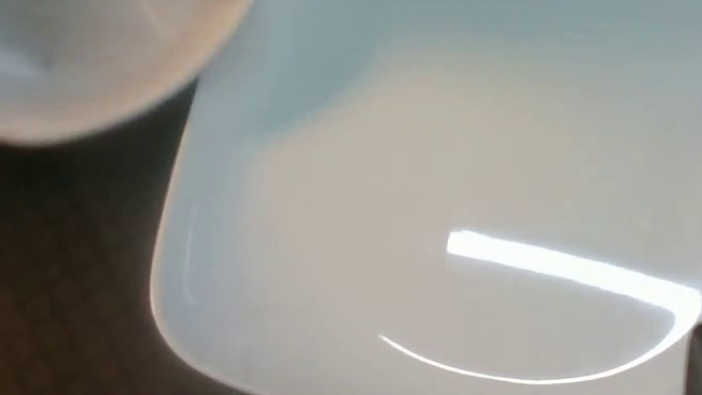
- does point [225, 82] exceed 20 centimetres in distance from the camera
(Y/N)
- Y
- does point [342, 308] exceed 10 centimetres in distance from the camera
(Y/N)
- Y
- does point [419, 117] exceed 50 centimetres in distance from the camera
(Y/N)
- N
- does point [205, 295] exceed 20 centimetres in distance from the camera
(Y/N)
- Y
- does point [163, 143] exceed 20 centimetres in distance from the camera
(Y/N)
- Y
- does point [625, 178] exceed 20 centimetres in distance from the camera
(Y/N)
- Y
